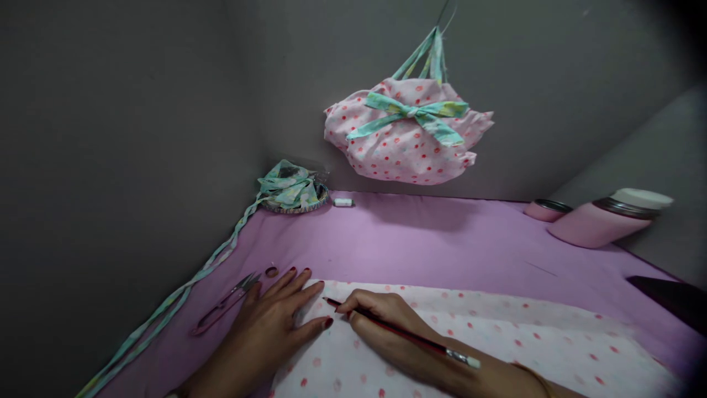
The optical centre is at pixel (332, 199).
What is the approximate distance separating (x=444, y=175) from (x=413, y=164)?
0.211 ft

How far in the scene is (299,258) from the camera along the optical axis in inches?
12.13

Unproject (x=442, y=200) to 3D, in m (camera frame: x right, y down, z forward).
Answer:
(0.323, 0.004, 0.505)

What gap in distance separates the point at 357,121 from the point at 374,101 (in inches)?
1.93

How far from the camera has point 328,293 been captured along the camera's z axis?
0.253 meters

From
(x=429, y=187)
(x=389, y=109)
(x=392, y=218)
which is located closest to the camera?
(x=389, y=109)

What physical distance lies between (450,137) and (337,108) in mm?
191

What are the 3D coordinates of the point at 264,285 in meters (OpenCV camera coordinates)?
(-0.103, 0.175, 0.262)

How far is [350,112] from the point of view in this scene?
0.289 metres

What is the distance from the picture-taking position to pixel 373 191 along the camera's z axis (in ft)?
1.750

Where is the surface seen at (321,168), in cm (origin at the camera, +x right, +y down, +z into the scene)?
(-3.1, -11.2, 46.9)

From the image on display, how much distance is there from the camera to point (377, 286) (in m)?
0.254

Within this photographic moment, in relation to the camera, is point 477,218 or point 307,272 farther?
point 477,218

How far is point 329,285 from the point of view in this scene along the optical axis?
26.4cm

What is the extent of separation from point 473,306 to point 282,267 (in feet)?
0.934

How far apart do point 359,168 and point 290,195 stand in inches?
6.95

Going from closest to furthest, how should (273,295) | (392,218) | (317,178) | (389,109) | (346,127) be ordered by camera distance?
(273,295), (389,109), (346,127), (392,218), (317,178)

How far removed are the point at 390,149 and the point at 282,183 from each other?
0.871 ft

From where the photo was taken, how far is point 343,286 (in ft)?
0.853

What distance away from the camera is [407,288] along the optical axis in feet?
0.819

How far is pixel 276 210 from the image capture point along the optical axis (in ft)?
1.305

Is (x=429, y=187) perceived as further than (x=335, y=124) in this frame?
Yes

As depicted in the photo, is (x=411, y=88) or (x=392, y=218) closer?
(x=411, y=88)
